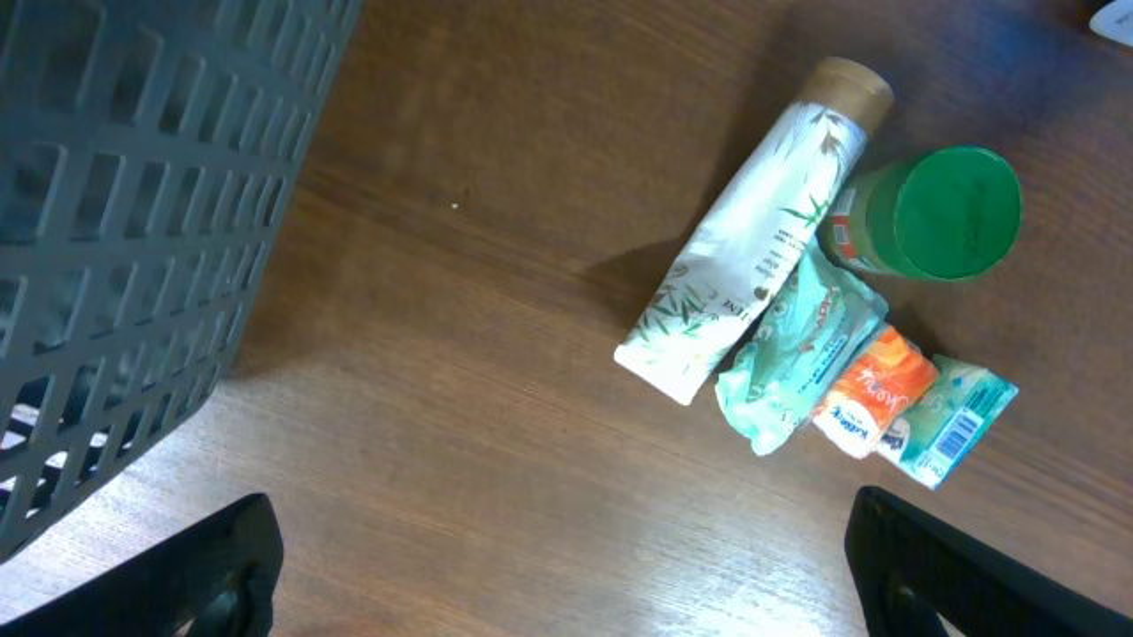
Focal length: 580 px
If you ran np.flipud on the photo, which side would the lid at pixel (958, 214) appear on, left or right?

right

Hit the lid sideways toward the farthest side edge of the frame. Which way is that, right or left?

left

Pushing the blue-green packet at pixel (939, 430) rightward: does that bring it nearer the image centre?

no

